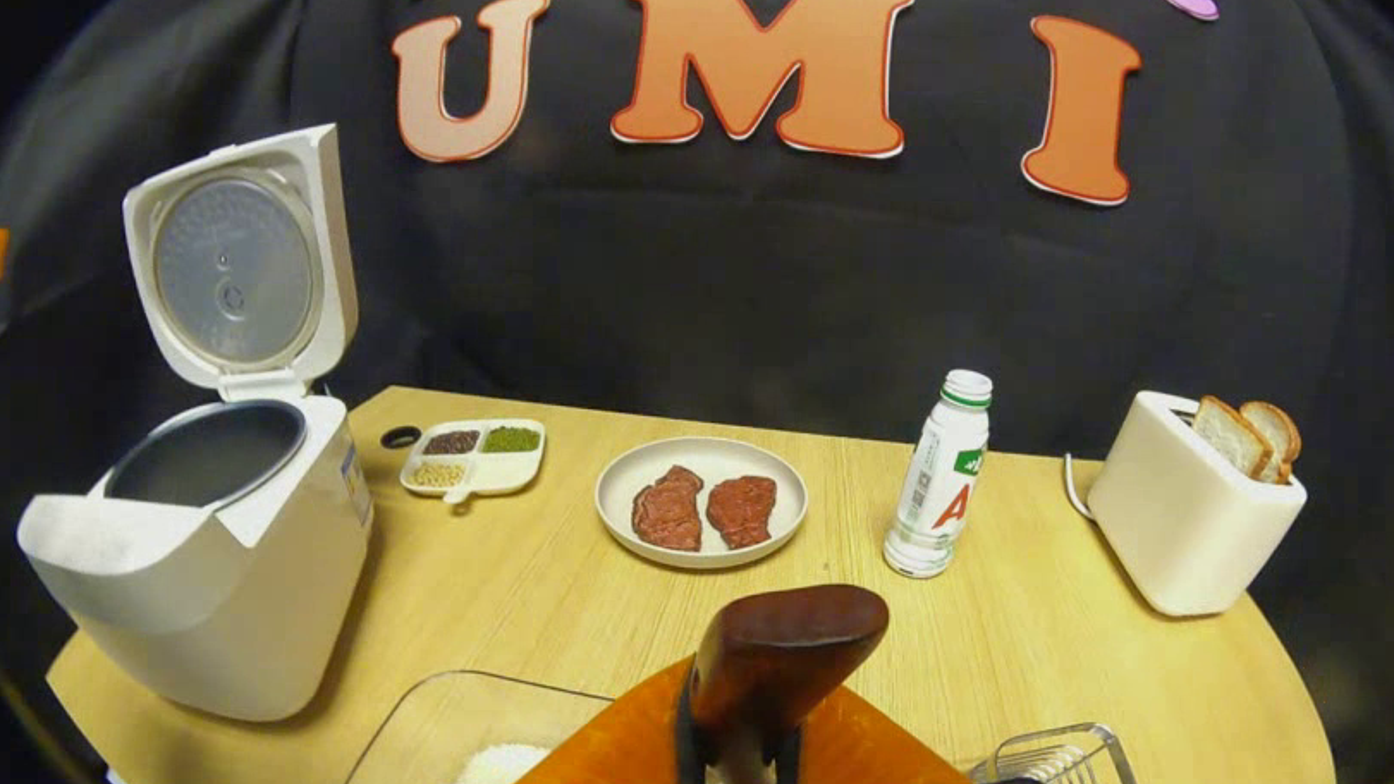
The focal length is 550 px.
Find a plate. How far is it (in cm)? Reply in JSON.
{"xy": [714, 456], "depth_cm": 58.5}
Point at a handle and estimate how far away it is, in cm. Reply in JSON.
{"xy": [789, 642], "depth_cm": 7.7}
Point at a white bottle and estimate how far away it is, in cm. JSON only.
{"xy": [951, 447], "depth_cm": 37.9}
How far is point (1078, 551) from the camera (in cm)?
45.8
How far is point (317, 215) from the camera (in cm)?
26.9
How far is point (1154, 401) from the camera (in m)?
0.426
